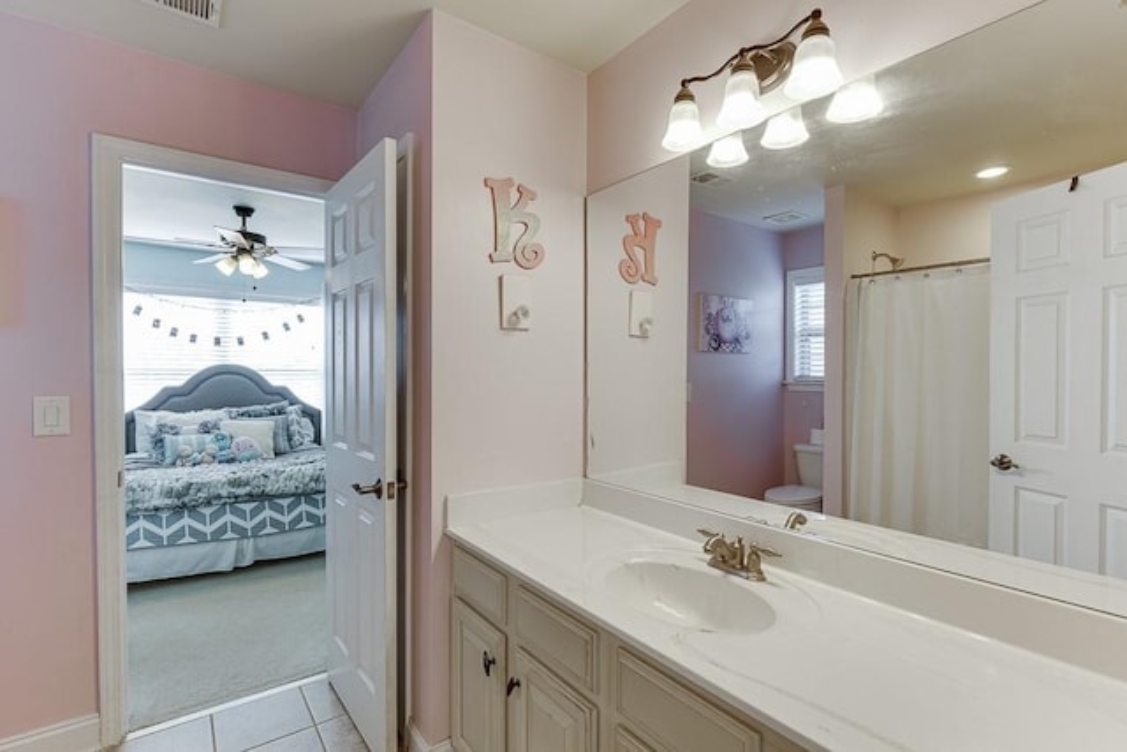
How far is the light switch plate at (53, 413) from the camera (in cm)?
182.7
